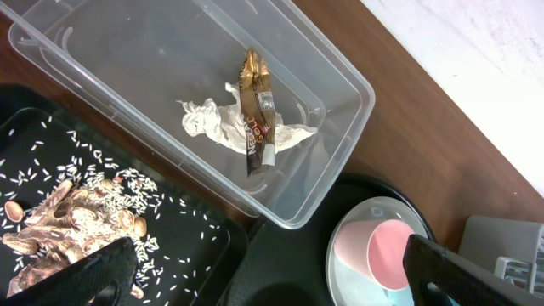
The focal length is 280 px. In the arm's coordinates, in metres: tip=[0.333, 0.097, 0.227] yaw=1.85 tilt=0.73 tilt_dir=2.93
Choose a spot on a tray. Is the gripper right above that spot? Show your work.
Tray: at (202, 240)
Spot straight below the gripper: (190, 216)
Offset right in the picture ≈ 0.015 m
Offset up in the picture ≈ -0.027 m
Picture right, in the arm's axes = (cos(yaw), sin(yaw)) = (cos(1.85), sin(1.85)) = (-0.276, 0.961)
Picture up, in the arm's axes = (-sin(yaw), cos(yaw)) = (-0.961, -0.276)
Move = offset right × picture right + offset up × picture up = 0.015 × (-0.276, 0.961) + (-0.027) × (-0.961, -0.276) = (0.022, 0.022) m
Target = tip + move = (0.333, 0.097) + (0.022, 0.022) = (0.355, 0.119) m
Length of the move = √(0.022² + 0.022²) = 0.031 m
Lined up (within 0.02 m)? 0.031 ≥ 0.02, so no
